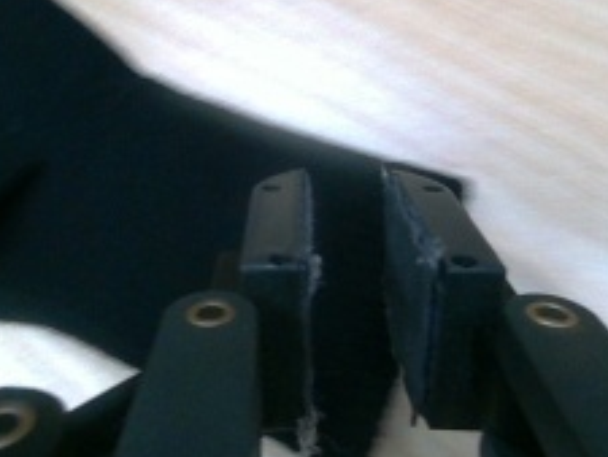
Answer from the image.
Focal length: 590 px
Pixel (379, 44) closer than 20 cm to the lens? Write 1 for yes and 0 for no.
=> 1
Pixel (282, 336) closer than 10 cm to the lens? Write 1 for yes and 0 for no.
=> 1
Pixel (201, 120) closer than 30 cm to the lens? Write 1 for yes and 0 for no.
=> 1
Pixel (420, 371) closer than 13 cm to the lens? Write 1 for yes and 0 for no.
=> 1
